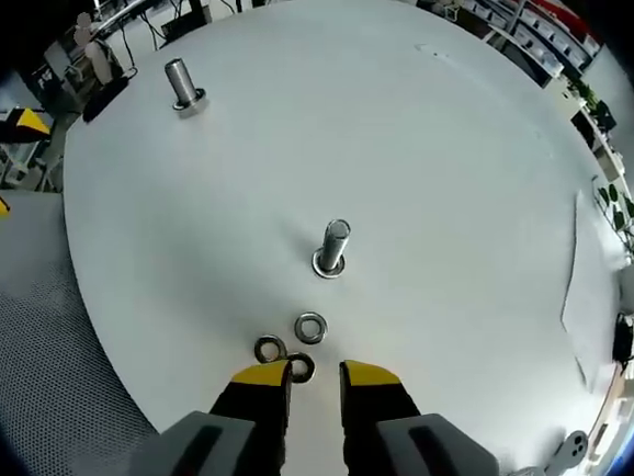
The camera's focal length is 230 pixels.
Before the grasp: does the washer at (309, 317) fit within a 9 mm grip aperture? (yes/no)
no
